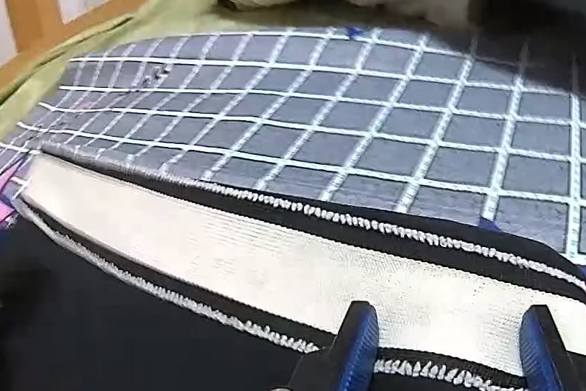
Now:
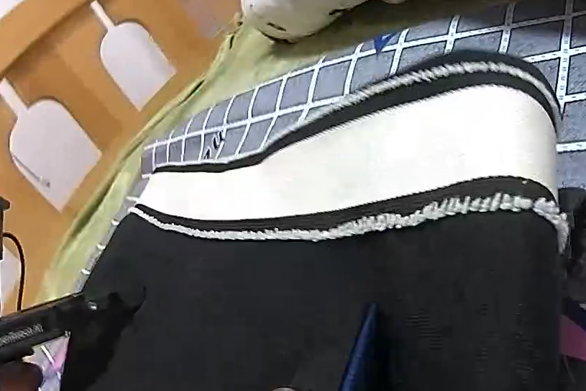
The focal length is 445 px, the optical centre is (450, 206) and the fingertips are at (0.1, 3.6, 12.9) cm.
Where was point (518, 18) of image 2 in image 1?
[480, 52]
